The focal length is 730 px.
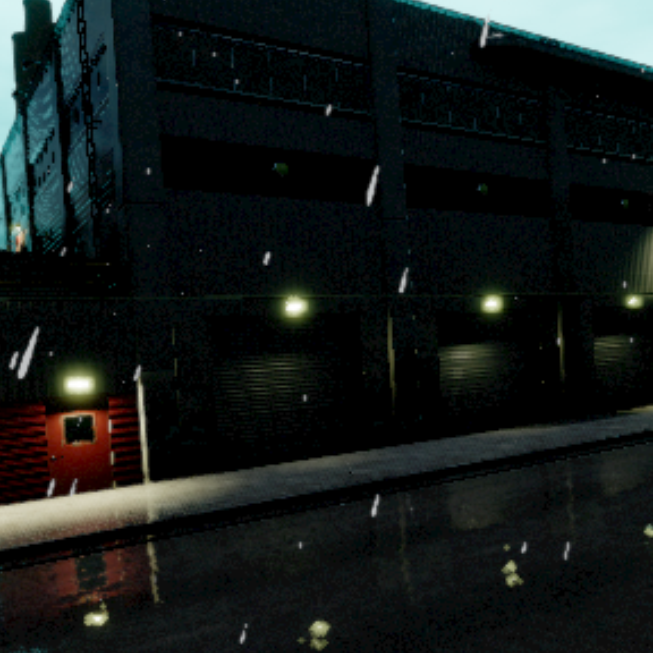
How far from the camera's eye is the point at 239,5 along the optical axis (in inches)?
877

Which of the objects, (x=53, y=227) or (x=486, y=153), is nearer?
(x=486, y=153)

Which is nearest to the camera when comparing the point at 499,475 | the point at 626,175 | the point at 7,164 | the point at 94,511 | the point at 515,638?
the point at 515,638

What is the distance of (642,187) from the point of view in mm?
30728

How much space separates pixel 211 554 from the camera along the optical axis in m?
12.6

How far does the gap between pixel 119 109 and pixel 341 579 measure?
1462 cm

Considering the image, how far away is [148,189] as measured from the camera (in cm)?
2036

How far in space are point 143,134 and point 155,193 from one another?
1563 millimetres

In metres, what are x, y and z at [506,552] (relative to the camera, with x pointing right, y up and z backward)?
(2.83, -3.53, -10.86)

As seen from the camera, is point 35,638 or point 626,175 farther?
point 626,175

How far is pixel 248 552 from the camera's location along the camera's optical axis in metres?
12.5

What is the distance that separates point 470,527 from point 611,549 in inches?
112

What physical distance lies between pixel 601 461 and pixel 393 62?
48.1 ft

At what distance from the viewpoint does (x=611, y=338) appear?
29.6 meters

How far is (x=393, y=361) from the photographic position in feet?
77.6

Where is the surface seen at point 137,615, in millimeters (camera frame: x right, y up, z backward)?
(-2428, -3820, -9734)

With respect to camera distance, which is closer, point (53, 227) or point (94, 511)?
point (94, 511)

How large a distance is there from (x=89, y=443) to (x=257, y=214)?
26.0 ft

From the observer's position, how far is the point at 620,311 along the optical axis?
29989 millimetres

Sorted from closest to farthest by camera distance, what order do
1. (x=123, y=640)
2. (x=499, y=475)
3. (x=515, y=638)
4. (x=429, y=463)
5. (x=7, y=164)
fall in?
(x=515, y=638) → (x=123, y=640) → (x=499, y=475) → (x=429, y=463) → (x=7, y=164)

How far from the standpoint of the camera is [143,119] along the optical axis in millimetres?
20458

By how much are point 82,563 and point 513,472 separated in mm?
10234

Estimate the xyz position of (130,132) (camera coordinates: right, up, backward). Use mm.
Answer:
(-5007, 5038, -20271)
